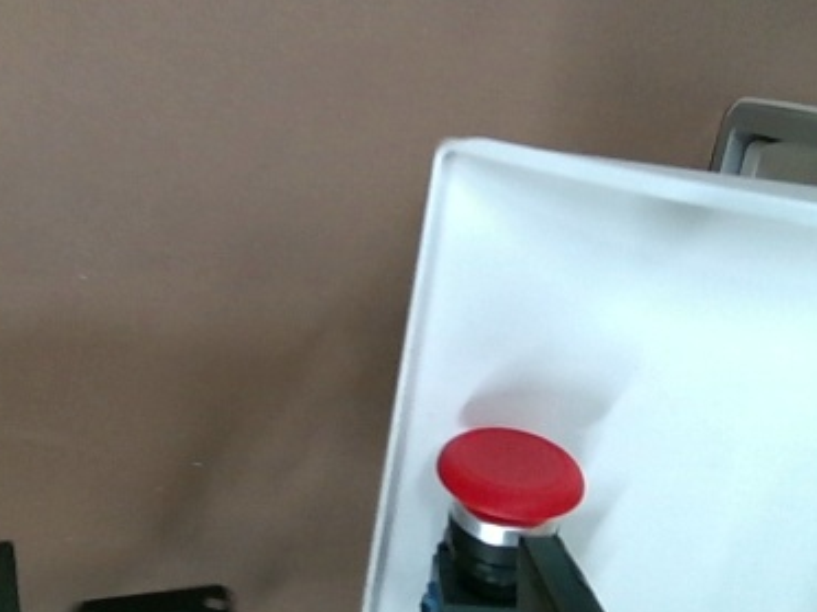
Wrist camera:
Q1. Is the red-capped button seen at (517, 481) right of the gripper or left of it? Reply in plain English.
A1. For alignment with the red-capped button seen at (517, 481), the direction of travel is right.

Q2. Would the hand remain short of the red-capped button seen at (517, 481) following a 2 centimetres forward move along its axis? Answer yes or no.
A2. Yes.

